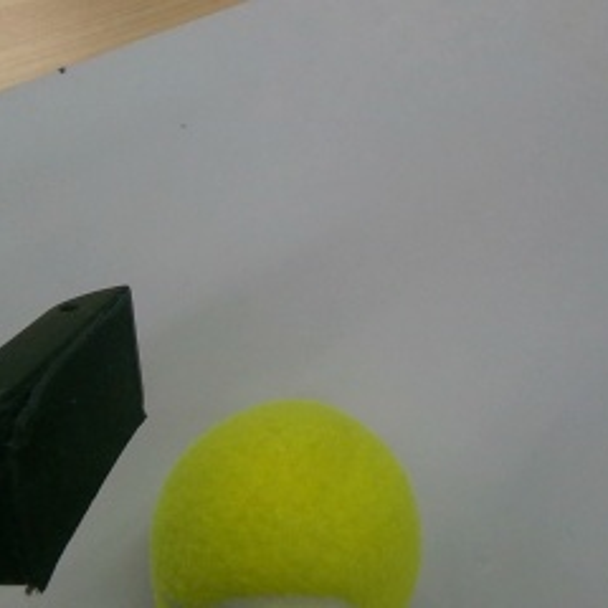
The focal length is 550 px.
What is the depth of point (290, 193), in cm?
22.7
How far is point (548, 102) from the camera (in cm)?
28.8
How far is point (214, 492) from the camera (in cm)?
11.6
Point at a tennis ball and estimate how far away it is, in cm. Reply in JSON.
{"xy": [287, 525], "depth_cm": 11.0}
